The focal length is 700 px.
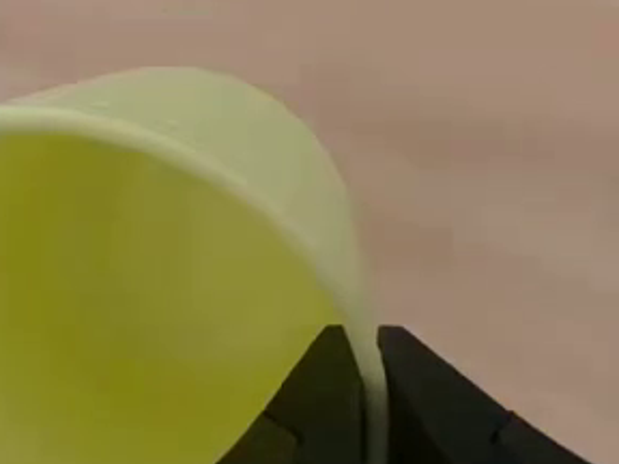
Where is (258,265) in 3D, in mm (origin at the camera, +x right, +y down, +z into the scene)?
(-11, 8, 158)

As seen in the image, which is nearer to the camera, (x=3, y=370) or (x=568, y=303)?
(x=3, y=370)

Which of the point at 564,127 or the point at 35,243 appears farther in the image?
the point at 564,127

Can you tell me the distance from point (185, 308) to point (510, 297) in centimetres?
20.7

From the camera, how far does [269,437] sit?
0.228ft

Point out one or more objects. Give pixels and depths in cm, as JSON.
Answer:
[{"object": "yellow-green mug", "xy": [48, 306], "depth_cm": 14.9}]

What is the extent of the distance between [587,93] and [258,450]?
0.29 meters

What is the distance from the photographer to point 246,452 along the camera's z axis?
67 mm

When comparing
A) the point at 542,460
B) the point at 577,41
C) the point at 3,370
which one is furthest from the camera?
the point at 577,41

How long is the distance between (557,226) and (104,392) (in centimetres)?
23.3

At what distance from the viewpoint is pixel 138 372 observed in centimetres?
15.5

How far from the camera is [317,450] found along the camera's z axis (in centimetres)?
6.7

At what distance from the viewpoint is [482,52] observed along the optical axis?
0.31 m

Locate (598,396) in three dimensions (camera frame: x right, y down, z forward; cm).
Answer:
(13.9, 7.9, 33.3)

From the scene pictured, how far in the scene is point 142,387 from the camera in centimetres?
15.4

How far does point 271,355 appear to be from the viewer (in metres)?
0.15

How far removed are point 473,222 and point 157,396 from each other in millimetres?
205

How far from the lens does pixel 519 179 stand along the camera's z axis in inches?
12.46
